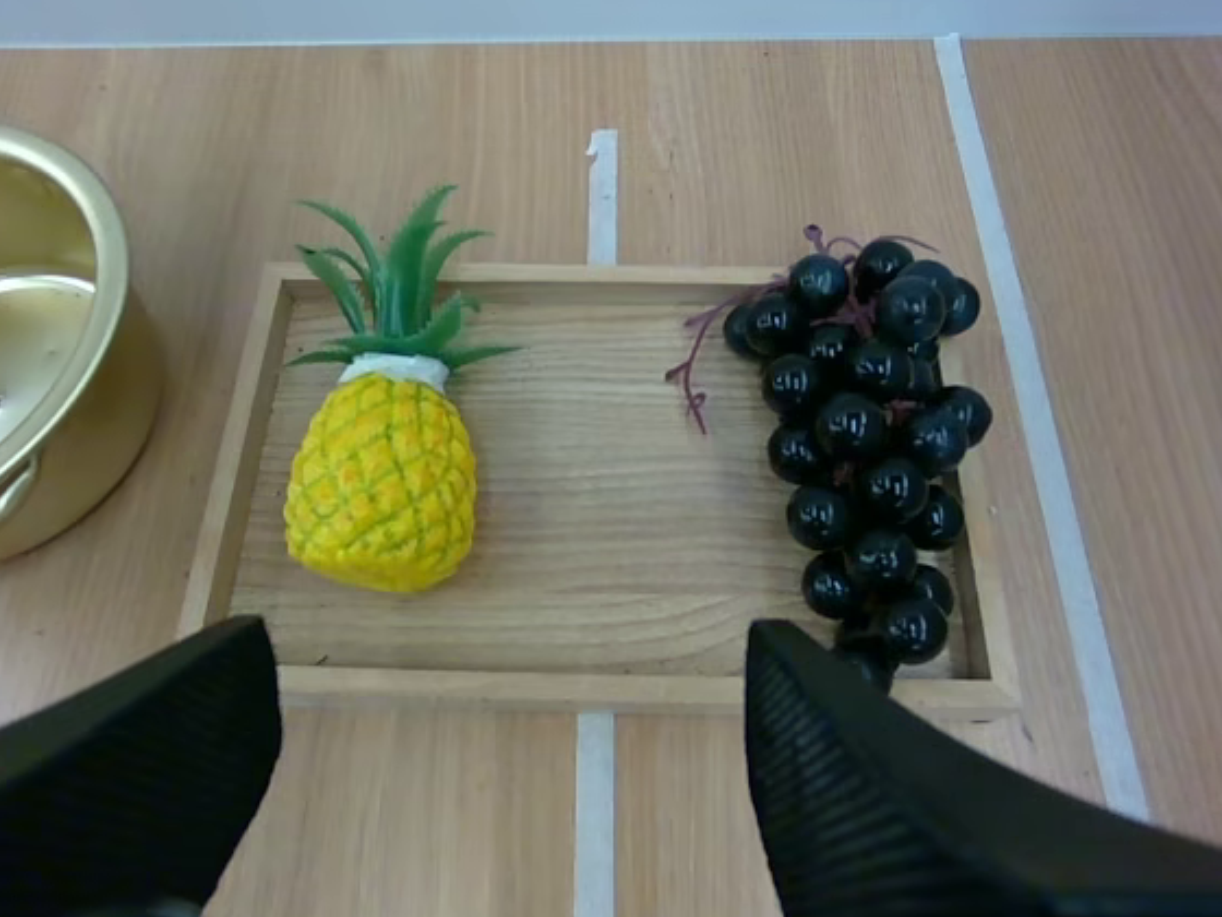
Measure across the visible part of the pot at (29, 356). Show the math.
True size ≈ 14.3 cm
Edges: (31, 136), (31, 546)
Size in pixels = 546 - 136 = 410 px
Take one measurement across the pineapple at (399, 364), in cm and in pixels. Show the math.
True size ≈ 11.8 cm
Edges: (384, 589), (409, 217)
Size in pixels = √((409 - 384)² + (589 - 217)²) = 373 px
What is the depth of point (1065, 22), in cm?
39.7
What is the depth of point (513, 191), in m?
0.370
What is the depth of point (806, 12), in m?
0.394
